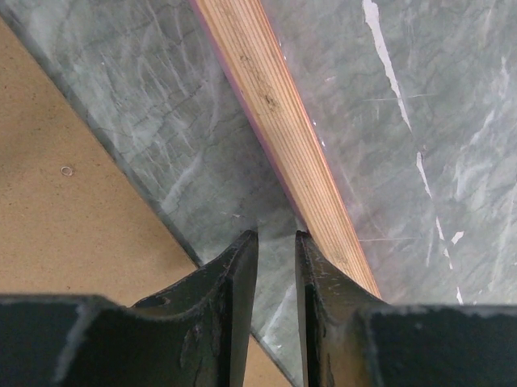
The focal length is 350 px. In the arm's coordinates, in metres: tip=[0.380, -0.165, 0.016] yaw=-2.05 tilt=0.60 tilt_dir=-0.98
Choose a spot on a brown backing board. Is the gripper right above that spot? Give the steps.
Brown backing board: pixel (53, 233)
Spot straight below the gripper: (271, 231)
Offset right in the picture ≈ -0.081 m
Offset up in the picture ≈ 0.013 m
Picture right, in the arm's axes = (cos(yaw), sin(yaw)) = (cos(-2.05), sin(-2.05)) = (-0.461, -0.887)
Picture up, in the arm's axes = (-sin(yaw), cos(yaw)) = (0.887, -0.461)
Move = offset right × picture right + offset up × picture up = -0.081 × (-0.461, -0.887) + 0.013 × (0.887, -0.461) = (0.049, 0.066) m
Target = tip + move = (0.380, -0.165) + (0.049, 0.066) = (0.429, -0.099) m
Distance to move = √(0.049² + 0.066²) = 0.082 m
Lined up (within 0.02 m)? 0.082 ≥ 0.02, so no
